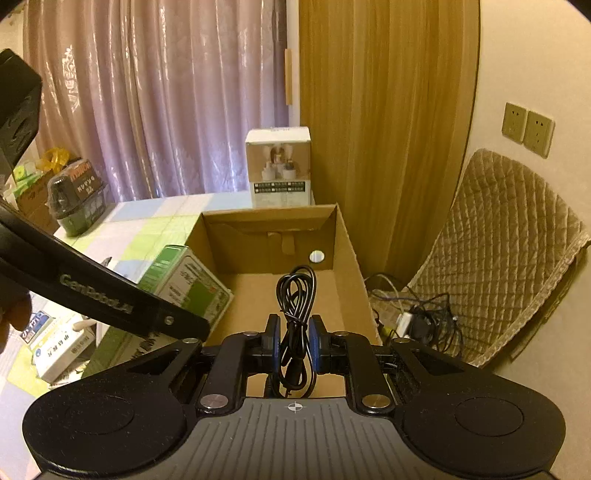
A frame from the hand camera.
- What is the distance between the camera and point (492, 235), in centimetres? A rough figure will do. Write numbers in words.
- Fifty-one centimetres
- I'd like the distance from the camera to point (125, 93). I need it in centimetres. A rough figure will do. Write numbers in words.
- One hundred eight centimetres
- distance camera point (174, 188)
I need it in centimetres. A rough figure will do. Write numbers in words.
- One hundred forty-nine centimetres
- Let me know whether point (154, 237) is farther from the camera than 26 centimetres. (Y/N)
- Y
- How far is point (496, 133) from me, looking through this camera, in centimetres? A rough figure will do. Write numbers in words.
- Fifty centimetres
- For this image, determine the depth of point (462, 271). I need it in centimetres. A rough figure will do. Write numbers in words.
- Sixty-two centimetres
